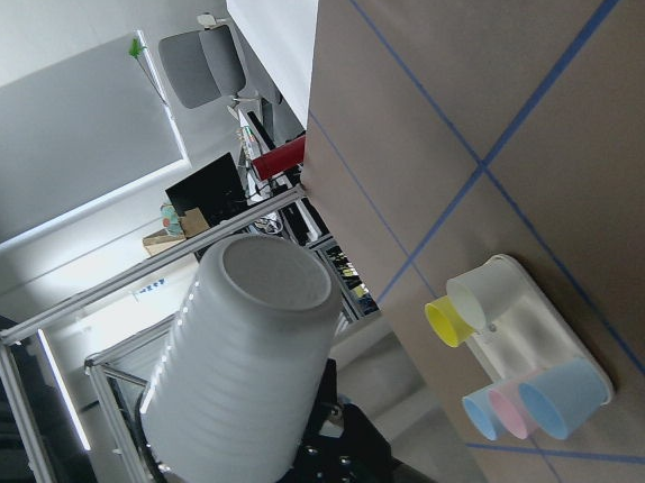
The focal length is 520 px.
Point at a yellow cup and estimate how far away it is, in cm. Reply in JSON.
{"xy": [451, 328], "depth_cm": 78.5}
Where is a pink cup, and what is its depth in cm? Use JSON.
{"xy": [503, 395], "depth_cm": 71.7}
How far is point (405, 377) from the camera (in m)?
1.91
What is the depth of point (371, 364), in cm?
191.5
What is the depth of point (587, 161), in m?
0.50
